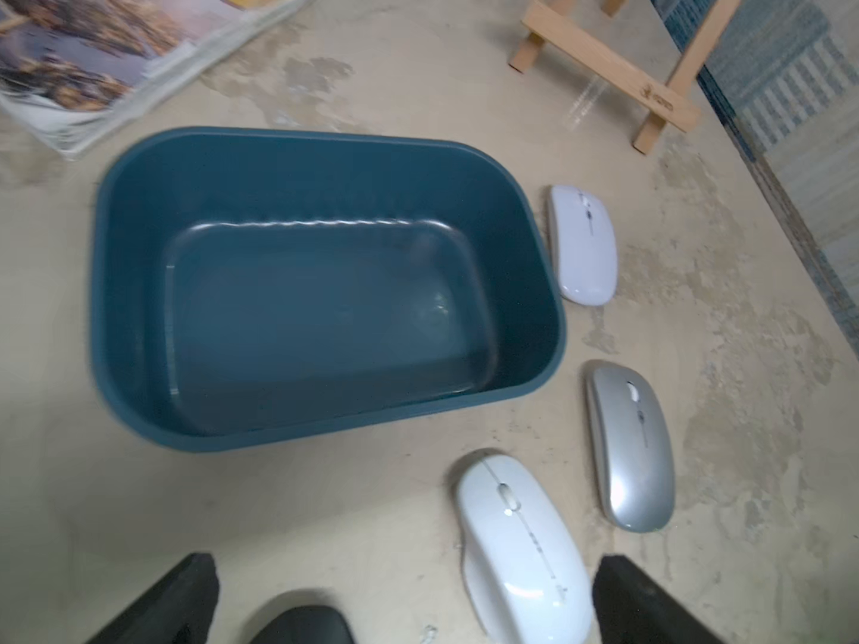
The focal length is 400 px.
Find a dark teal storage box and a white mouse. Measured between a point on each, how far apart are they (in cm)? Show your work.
Dark teal storage box: pixel (324, 286), depth ≈ 26.2 cm
White mouse: pixel (522, 566), depth ≈ 22.1 cm
Gap across the image ≈ 19.2 cm
Depth gap = 26.2 − 22.1 = 4.1 cm
Distance = √(gap across the image² + depth gap²) = √(19.2² + 4.1²) = 19.6 cm
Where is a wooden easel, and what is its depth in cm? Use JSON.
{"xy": [550, 28], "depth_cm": 35.8}
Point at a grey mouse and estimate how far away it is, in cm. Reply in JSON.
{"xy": [625, 415], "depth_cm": 29.5}
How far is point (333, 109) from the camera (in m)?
0.316
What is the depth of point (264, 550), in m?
0.211
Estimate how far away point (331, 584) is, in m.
0.215
